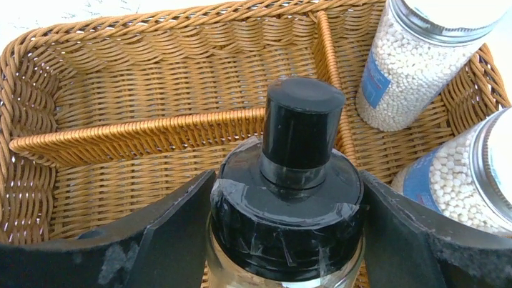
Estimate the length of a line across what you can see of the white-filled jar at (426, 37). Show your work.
Actual size ≈ 5.7 cm
Edge pixels: (384, 8), (464, 64)
Size in pixels = √((464 - 384)² + (64 - 8)²) = 98 px
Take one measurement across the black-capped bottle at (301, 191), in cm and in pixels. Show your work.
Actual size ≈ 5.4 cm
Edge pixels: (212, 191), (362, 191)
Size in pixels = 362 - 212 = 150 px
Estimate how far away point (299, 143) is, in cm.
9.5
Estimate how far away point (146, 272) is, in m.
0.073
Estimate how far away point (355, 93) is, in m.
0.301
